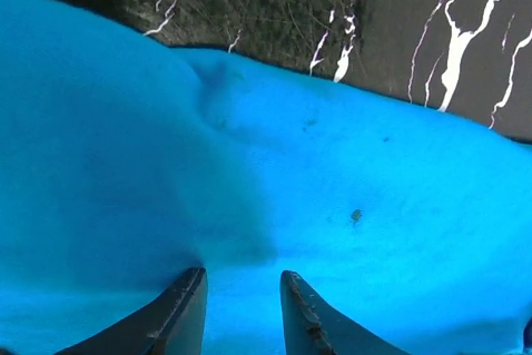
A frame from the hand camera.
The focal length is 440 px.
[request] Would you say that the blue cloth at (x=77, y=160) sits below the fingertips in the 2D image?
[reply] no
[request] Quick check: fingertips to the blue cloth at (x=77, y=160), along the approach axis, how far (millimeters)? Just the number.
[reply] 5
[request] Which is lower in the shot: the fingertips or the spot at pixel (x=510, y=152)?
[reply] the fingertips
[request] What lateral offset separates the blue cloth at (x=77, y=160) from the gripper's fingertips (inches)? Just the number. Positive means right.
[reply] -1.7
